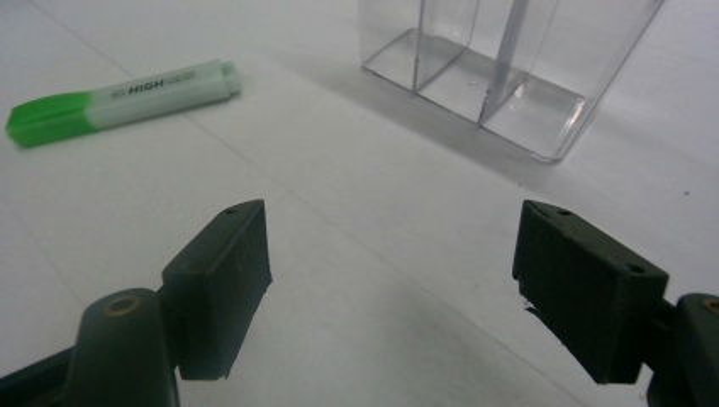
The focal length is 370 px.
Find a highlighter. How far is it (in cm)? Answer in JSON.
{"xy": [117, 100], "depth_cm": 19.9}
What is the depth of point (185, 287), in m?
0.065
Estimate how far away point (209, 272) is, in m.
0.065
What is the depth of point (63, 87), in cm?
23.0
